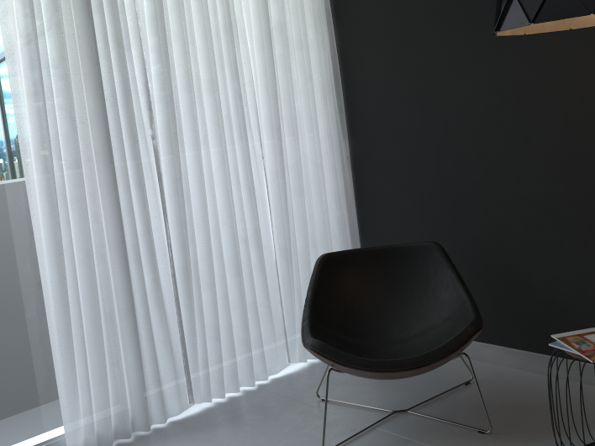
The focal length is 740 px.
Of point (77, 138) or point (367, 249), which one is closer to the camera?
point (77, 138)

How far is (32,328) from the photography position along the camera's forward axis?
3.31 metres

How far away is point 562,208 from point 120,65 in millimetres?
2093

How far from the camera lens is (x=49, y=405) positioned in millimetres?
3380

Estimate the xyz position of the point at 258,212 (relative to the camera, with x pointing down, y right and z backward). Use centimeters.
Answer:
(-6, -20, -391)

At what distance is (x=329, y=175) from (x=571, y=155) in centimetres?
141

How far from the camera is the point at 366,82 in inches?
160

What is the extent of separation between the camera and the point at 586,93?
3082 mm

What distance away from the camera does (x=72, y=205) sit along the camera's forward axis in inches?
130

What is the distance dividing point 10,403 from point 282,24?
2.23 meters

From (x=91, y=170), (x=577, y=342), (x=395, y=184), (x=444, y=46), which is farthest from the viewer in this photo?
(x=395, y=184)

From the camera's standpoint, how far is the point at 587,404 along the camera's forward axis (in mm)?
3170

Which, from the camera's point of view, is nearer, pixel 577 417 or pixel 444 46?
pixel 577 417

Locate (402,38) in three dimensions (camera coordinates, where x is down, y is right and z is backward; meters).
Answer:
(-0.97, 0.55, -3.80)

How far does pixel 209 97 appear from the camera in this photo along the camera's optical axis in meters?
3.68

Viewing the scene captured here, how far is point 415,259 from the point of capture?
11.7 ft

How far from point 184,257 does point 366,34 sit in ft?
5.12

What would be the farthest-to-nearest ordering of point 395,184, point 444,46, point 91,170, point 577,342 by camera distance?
point 395,184 → point 444,46 → point 91,170 → point 577,342

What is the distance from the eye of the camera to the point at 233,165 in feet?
12.4

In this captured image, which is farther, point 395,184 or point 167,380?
point 395,184

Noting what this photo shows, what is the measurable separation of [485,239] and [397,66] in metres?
1.02

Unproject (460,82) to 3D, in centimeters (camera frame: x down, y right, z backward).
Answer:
(-69, 80, -358)

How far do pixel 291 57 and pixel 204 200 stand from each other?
3.14 ft
